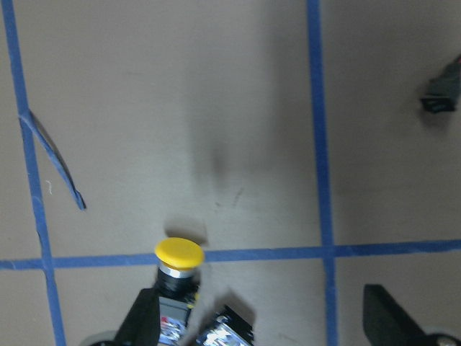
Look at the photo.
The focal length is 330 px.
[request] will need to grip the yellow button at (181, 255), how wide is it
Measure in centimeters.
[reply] 3.8 cm wide.
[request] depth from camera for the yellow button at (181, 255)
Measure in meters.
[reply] Looks like 0.253 m.
